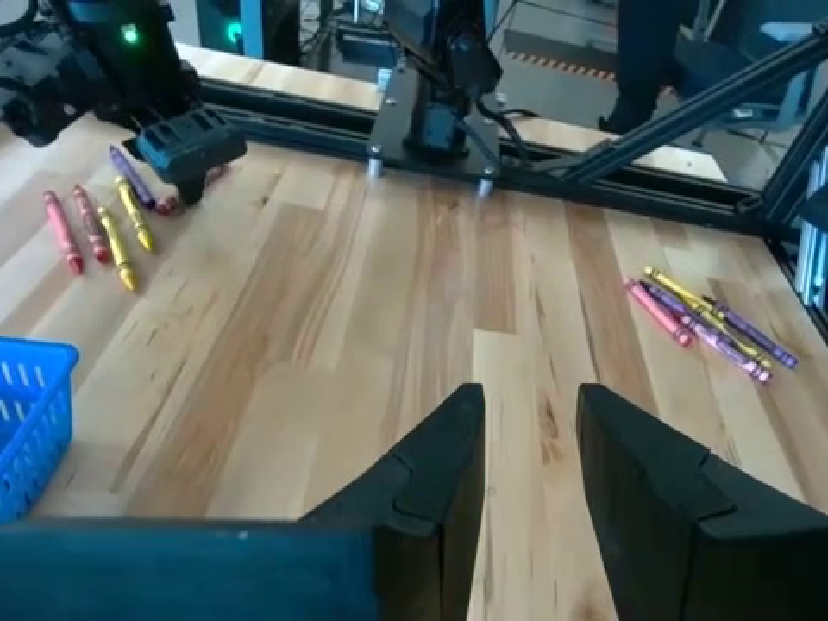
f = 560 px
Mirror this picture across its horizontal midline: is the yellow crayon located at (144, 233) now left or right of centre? Left.
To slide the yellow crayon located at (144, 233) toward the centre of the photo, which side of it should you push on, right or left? Left.
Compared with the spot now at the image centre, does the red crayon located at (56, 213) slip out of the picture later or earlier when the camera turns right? Earlier.
